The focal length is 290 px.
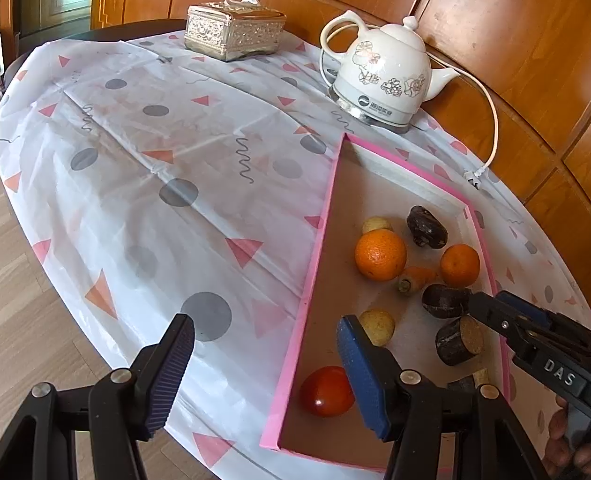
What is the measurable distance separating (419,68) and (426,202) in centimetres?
21.5

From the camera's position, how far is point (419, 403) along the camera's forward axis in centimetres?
6.4

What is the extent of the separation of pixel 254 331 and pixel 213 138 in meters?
0.195

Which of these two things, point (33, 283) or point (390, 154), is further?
point (33, 283)

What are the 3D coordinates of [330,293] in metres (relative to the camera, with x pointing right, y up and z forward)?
(0.024, -0.037, 0.195)

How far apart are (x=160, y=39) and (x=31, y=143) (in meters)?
0.406

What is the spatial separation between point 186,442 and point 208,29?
55.5 centimetres

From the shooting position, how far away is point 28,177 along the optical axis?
174 millimetres

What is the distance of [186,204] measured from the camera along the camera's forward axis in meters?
0.201

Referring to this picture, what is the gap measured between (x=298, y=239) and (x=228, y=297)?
0.074m

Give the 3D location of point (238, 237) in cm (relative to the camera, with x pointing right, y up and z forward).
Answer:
(-4.0, 0.2, 20.0)

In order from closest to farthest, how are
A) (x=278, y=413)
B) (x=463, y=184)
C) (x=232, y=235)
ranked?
1. (x=278, y=413)
2. (x=232, y=235)
3. (x=463, y=184)

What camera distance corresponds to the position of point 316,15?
49.8cm

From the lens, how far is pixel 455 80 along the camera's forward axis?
423mm

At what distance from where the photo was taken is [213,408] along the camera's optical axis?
0.142 metres

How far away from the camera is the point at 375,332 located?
16.4 centimetres

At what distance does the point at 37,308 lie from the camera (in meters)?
0.493

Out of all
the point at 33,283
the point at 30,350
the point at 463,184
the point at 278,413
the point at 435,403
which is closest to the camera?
the point at 435,403

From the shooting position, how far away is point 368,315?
6.75 inches

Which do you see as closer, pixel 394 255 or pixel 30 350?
pixel 394 255

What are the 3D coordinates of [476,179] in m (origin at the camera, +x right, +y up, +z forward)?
(0.299, 0.097, 0.397)

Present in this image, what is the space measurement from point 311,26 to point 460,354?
2.184ft

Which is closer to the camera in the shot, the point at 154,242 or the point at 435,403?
the point at 435,403
